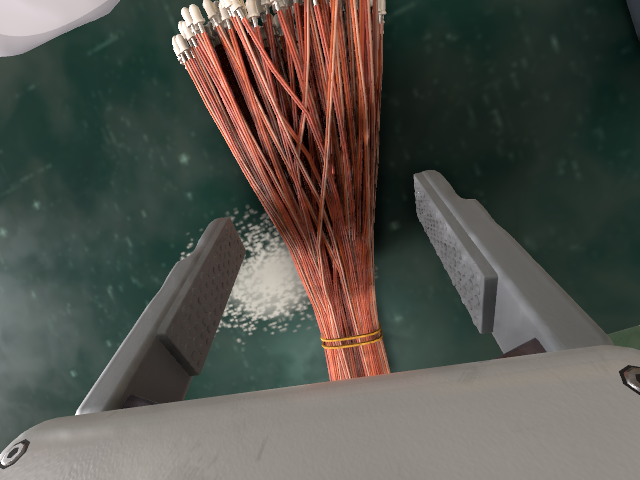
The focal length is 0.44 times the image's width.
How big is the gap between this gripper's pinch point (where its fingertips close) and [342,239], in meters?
0.02

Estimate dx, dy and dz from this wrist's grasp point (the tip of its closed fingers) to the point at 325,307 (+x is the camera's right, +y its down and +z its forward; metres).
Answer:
(0.001, 0.048, 0.010)

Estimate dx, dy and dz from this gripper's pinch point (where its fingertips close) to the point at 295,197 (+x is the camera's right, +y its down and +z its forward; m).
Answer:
(-0.013, -0.007, -0.002)

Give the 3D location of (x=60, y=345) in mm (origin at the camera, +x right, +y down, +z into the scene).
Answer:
(-181, 74, 208)

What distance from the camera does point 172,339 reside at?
8.8 cm

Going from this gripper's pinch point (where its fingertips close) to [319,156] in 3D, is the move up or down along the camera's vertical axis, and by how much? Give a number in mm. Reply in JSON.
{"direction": "up", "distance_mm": 24}

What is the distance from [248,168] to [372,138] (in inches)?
2.28

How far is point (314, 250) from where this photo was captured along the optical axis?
0.15 metres

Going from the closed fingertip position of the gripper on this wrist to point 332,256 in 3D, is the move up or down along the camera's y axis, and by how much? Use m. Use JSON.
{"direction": "down", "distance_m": 0.022}

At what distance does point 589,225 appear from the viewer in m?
0.16

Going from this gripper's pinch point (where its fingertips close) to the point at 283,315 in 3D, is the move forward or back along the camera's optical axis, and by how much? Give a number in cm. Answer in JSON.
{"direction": "forward", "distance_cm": 3.8}

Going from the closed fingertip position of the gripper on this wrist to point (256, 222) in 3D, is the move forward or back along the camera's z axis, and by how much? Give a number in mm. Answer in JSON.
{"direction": "forward", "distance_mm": 33}

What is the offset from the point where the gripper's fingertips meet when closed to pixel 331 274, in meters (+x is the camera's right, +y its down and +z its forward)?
(0.005, 0.032, 0.012)

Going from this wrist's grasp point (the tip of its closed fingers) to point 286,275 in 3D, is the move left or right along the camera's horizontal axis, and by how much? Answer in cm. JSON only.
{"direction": "left", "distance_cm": 2.2}

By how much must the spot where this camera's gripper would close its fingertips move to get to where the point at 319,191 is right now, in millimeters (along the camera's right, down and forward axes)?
(-2, -10, -5)

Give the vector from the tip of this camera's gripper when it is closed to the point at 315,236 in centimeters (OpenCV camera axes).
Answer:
(-0.4, 1.2, 0.1)

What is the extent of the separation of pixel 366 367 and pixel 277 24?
0.17 metres

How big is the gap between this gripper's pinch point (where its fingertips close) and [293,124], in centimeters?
4.3

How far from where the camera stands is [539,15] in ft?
0.48
